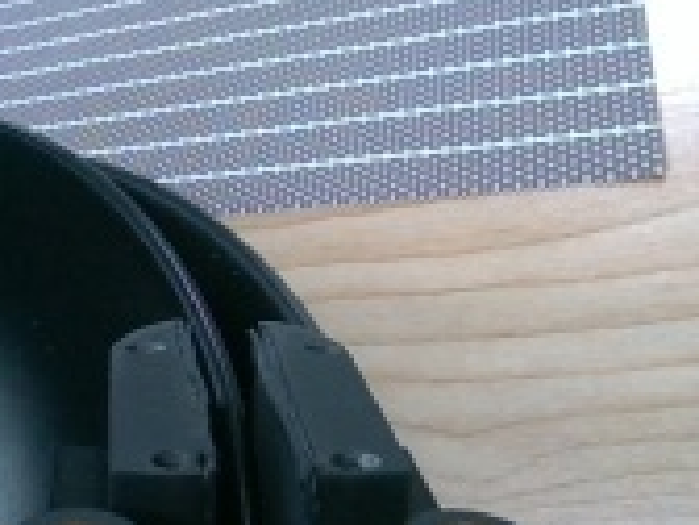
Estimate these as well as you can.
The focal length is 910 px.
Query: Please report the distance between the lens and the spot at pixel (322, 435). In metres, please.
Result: Its depth is about 0.08 m.
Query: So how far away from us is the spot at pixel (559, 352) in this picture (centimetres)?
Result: Approximately 16 cm.
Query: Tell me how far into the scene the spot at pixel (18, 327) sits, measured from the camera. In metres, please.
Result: Somewhere near 0.16 m.
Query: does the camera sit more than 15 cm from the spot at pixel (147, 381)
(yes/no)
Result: No
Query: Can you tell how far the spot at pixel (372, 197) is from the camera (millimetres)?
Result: It's 192 mm away.
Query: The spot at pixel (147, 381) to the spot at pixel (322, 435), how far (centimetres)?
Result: About 2 cm.
